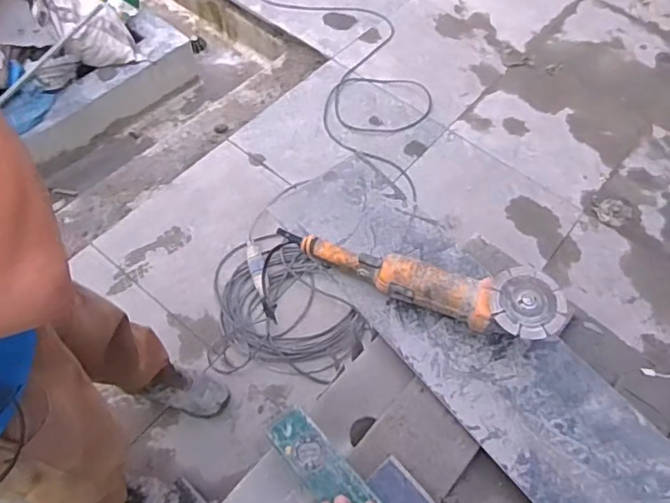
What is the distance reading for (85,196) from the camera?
197.4 cm

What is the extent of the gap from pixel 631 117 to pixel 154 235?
187.2 centimetres

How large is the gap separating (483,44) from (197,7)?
1404mm

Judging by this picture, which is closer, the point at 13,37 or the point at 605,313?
the point at 605,313

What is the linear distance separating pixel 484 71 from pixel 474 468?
1844mm

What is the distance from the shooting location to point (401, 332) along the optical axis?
0.812m

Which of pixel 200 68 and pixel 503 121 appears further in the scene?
pixel 200 68

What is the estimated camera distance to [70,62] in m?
2.129

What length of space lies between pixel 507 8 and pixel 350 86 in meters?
0.881

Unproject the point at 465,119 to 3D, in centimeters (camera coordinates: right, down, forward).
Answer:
(52.3, -52.4, 208.1)

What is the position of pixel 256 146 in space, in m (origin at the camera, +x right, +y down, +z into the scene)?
(-0.287, -0.392, 2.012)

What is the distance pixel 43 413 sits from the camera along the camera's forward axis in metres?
0.782

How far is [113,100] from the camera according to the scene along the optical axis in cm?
225.0

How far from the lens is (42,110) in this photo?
2096mm

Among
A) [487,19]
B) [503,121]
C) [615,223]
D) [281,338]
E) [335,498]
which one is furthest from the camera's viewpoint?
[487,19]

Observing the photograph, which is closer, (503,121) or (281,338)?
(281,338)

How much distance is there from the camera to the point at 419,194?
1895mm

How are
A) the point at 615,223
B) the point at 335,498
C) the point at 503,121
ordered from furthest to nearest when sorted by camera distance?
the point at 503,121, the point at 615,223, the point at 335,498

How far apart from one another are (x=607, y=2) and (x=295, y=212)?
7.545 ft

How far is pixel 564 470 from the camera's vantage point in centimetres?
71.5

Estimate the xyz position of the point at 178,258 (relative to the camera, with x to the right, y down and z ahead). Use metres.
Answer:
(-0.501, 0.022, 1.780)

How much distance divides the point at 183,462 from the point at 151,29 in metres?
1.784

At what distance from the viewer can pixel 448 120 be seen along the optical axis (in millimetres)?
2071
